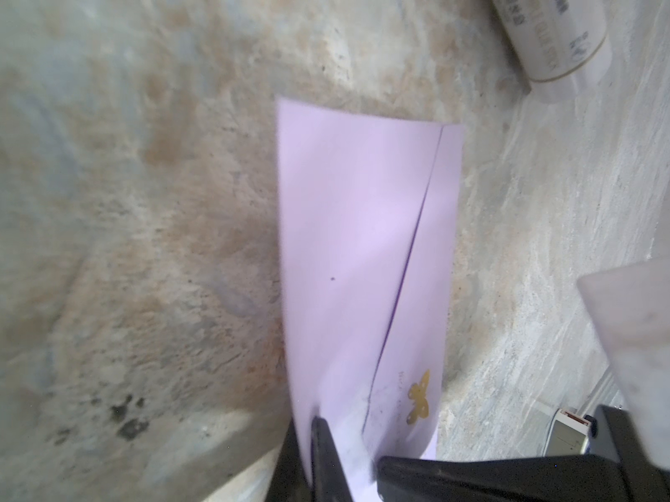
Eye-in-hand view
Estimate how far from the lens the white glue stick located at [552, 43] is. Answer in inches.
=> 4.8
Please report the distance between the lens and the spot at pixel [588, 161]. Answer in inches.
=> 8.8
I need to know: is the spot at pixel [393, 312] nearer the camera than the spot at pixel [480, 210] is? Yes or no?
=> yes
